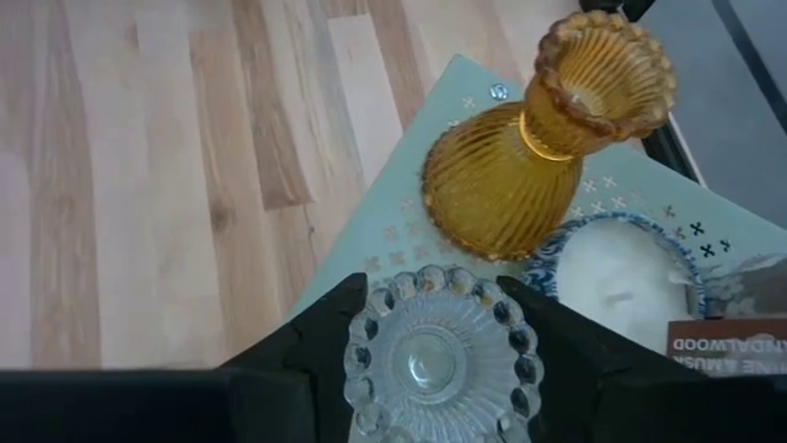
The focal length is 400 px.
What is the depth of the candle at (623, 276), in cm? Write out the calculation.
True size ≈ 4.7 cm
Edge pixels: (563, 246), (687, 309)
Apparent size = √((687 − 563)² + (309 − 246)²) = 139 px
Depth = focal length × true size ÷ apparent size = 400 × 4.7 ÷ 139 = 13.5 cm
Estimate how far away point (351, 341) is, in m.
0.08
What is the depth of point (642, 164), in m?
0.19
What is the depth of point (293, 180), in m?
0.34
